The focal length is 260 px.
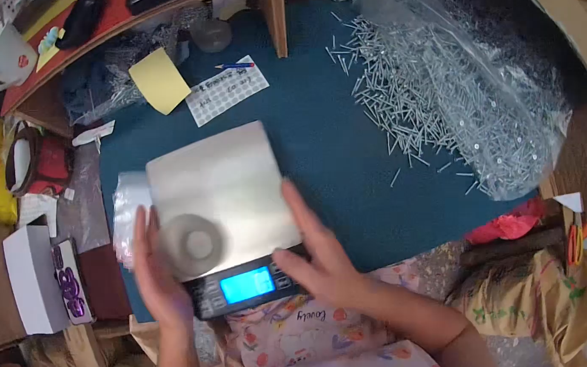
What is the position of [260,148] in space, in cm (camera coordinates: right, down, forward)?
(-3.9, -4.1, 30.6)

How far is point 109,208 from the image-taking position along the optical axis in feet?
1.189

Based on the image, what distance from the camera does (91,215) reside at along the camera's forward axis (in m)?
0.359

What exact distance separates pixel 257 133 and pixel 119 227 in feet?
0.904

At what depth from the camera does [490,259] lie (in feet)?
2.245

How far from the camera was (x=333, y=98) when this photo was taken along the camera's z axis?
38.7 centimetres

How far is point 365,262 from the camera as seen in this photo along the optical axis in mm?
354

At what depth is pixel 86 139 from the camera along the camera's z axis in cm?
37.5

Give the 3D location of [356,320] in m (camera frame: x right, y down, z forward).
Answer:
(0.091, 0.189, 0.323)

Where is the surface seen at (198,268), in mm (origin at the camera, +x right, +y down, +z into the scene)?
(-113, 99, 284)

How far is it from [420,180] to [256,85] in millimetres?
287

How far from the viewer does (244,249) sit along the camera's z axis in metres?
0.293

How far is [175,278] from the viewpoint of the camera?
0.277m

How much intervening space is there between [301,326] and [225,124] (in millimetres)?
316

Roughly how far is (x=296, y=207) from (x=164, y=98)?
27.5 centimetres

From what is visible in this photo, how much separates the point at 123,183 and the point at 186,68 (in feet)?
0.738

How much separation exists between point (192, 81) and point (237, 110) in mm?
102

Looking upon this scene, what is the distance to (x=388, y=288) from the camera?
0.274 metres
